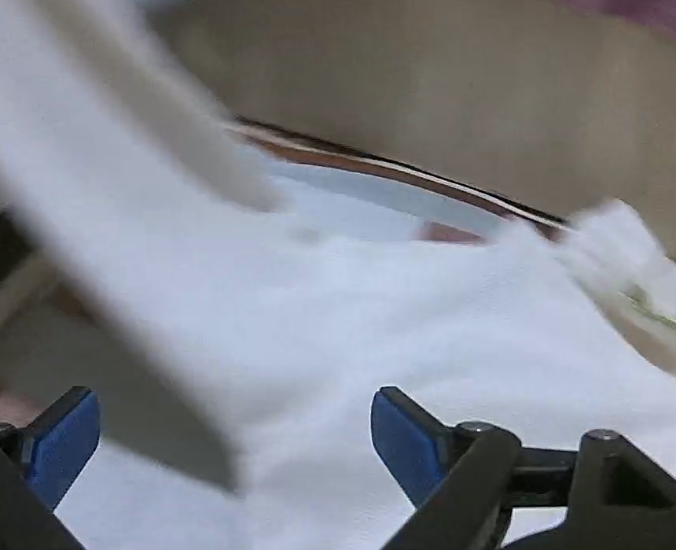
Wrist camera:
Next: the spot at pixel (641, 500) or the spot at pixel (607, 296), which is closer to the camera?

The spot at pixel (641, 500)

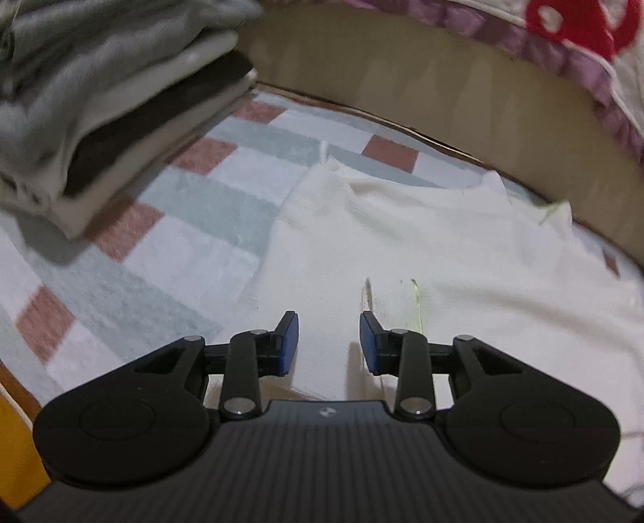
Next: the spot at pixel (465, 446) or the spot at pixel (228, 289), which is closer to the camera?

The spot at pixel (465, 446)

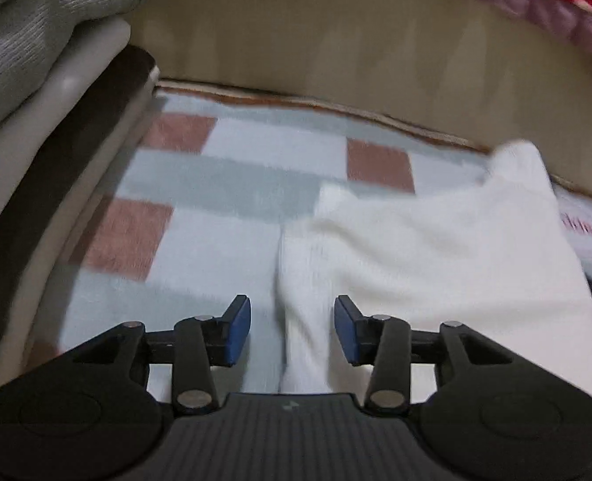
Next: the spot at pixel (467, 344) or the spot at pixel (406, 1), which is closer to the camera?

The spot at pixel (467, 344)

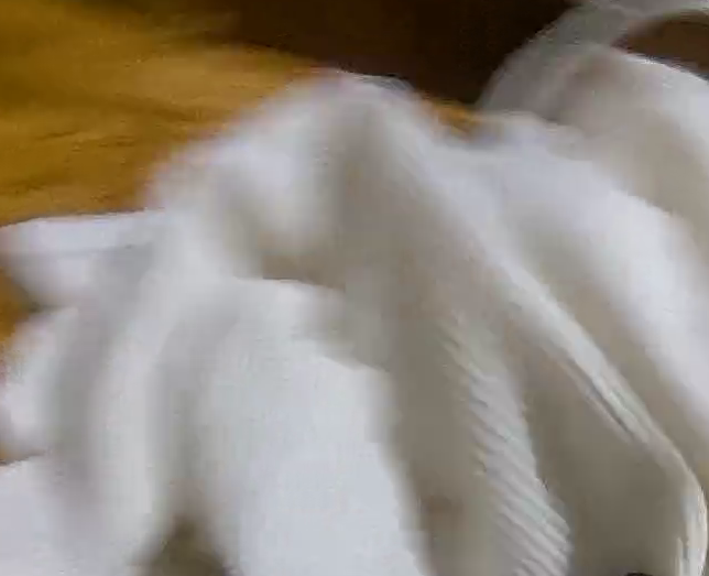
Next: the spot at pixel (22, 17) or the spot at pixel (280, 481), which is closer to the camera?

The spot at pixel (280, 481)

